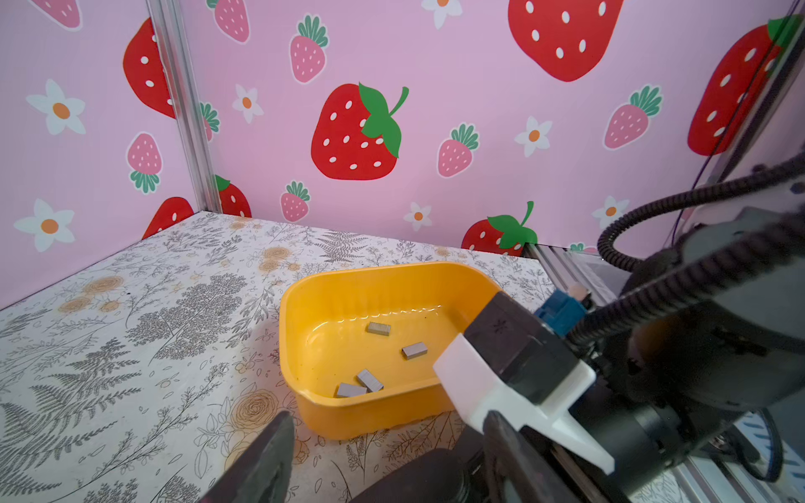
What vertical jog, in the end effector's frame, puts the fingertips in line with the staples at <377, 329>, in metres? 0.132 down
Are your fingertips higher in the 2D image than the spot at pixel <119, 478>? yes
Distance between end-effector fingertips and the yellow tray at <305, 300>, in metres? 0.239
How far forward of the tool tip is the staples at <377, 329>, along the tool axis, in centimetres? 21.0
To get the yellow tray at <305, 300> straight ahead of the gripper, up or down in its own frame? down
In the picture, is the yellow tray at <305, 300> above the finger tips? yes
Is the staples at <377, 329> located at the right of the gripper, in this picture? no
